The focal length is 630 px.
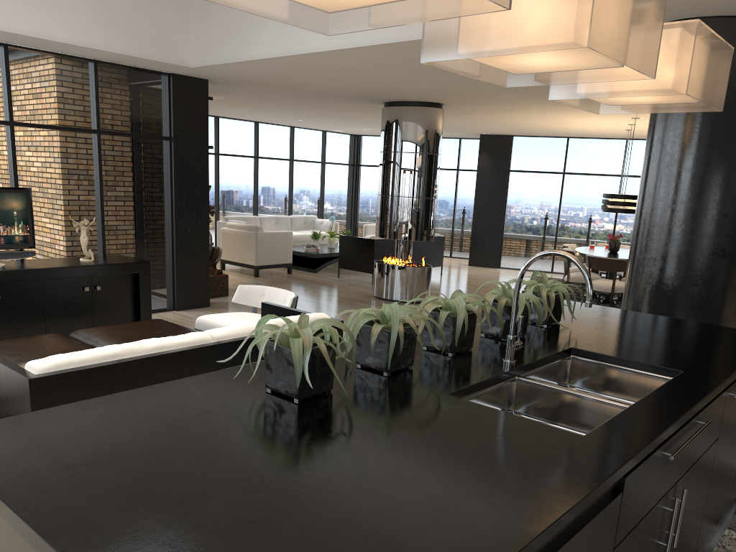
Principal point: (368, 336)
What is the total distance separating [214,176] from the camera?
12551 millimetres

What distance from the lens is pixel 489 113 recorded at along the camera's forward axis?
944 centimetres

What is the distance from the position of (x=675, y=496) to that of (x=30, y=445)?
180 cm

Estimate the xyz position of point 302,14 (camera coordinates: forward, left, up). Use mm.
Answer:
(1605, 166, 815)

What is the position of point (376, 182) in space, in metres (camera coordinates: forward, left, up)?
(15.41, -0.20, 3.74)

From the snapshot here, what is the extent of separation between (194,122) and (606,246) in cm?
719

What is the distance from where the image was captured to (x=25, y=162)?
247 inches

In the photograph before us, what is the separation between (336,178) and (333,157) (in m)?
0.51

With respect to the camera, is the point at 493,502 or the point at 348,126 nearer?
the point at 493,502

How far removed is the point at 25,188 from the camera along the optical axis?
5862 mm

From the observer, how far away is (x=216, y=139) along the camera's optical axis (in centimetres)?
1240

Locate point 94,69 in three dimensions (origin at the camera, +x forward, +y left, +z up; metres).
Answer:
(6.54, 2.82, 2.76)

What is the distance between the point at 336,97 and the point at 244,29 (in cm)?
254

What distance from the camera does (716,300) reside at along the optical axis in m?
4.16

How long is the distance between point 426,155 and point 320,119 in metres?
3.99

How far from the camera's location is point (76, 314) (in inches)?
246

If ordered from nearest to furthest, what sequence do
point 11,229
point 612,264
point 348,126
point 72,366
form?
point 72,366 < point 11,229 < point 612,264 < point 348,126

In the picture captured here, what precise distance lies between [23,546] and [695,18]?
14.4ft

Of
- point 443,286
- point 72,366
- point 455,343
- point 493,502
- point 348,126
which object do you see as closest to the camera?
point 493,502

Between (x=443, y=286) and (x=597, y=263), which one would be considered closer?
(x=597, y=263)

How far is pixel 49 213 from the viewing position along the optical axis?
653 cm

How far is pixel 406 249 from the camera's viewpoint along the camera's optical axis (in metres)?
9.09

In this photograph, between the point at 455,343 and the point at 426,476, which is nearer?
the point at 426,476
